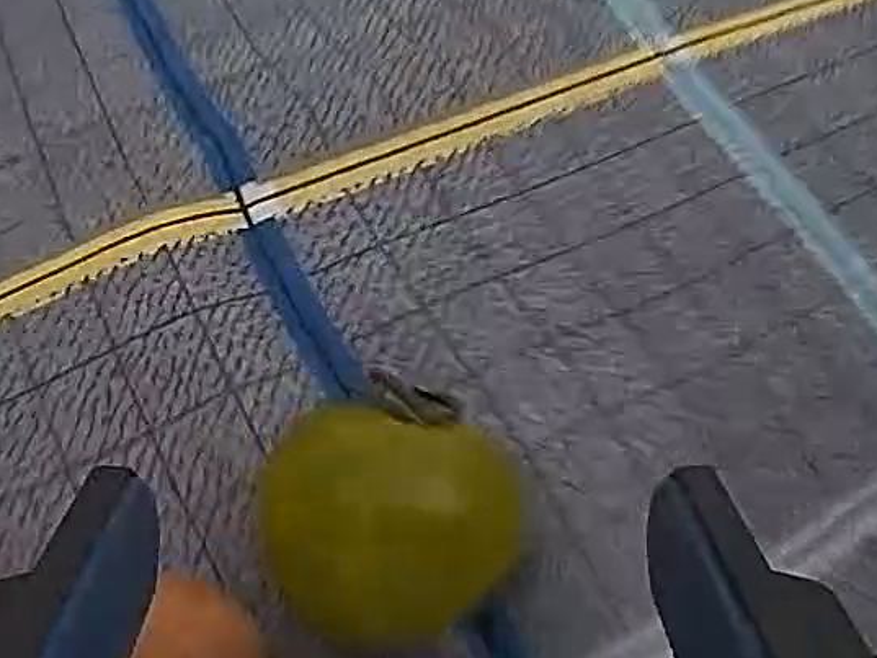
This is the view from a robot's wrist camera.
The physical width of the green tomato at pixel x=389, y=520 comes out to 41 millimetres.
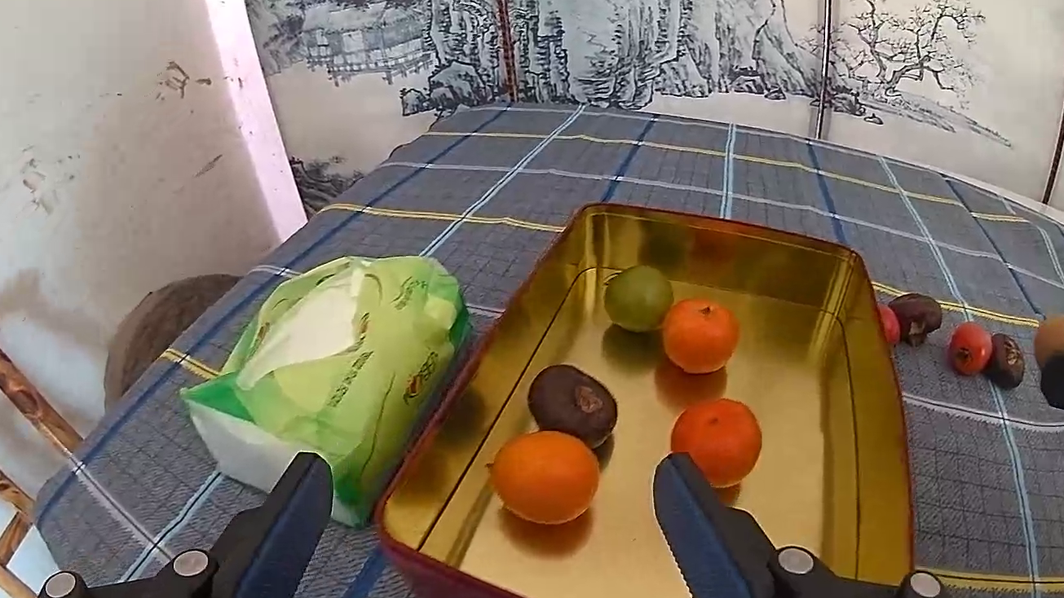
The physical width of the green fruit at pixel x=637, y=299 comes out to 38 millimetres.
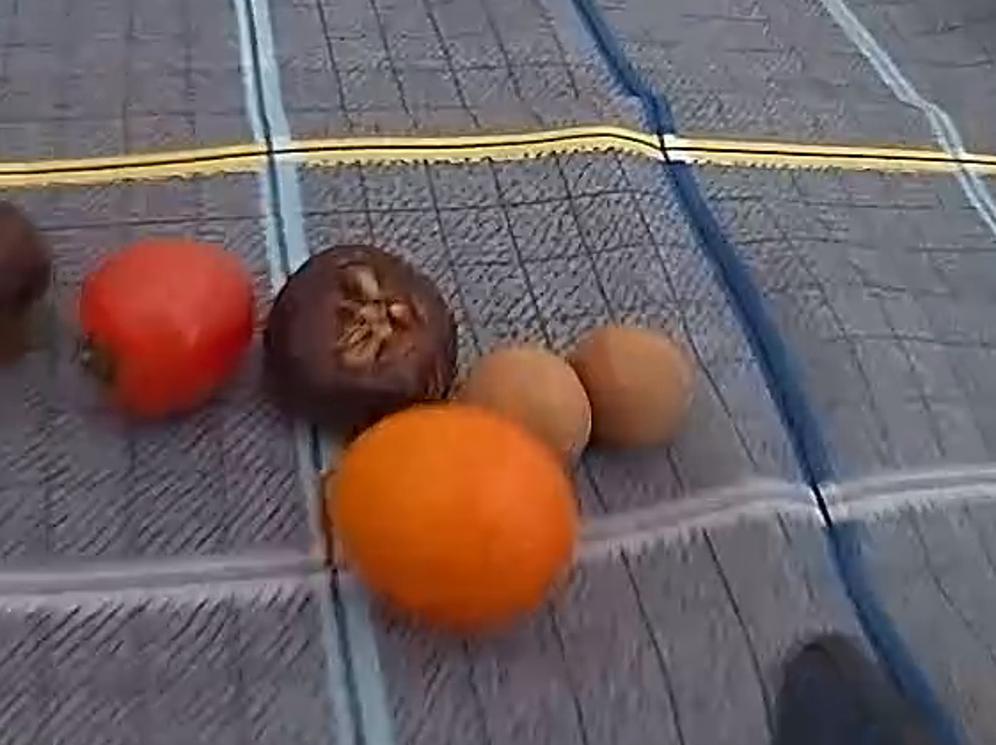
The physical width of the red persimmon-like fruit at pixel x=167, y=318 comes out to 33 millimetres.
